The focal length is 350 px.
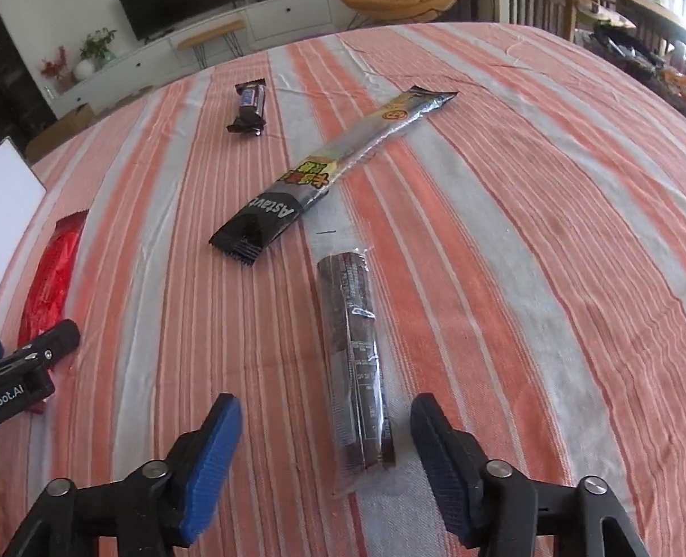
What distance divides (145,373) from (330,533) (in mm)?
113

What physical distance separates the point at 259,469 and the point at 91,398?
0.105 meters

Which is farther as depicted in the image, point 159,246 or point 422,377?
point 159,246

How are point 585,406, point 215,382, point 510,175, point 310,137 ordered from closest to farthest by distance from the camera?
point 585,406, point 215,382, point 510,175, point 310,137

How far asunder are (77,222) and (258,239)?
134 mm

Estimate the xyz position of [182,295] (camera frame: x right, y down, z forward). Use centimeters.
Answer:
(-8.6, 0.8, 17.3)

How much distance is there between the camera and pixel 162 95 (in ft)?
1.351

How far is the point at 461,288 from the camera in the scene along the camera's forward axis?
151mm

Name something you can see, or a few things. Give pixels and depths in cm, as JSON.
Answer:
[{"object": "striped tablecloth", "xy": [553, 276], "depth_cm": 14.7}, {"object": "dark wafer stick", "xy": [357, 364], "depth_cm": 11.9}]

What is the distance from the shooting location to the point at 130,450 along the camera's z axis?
0.402 ft

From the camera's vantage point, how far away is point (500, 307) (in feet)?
0.466

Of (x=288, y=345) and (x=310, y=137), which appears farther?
(x=310, y=137)

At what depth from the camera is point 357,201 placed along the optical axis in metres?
0.195

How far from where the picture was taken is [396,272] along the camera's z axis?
0.161 meters

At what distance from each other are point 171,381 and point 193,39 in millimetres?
2664

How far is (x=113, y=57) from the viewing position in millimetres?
1930

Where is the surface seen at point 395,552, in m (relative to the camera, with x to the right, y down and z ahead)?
(0.020, 0.092, 0.090)

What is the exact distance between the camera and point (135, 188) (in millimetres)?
254
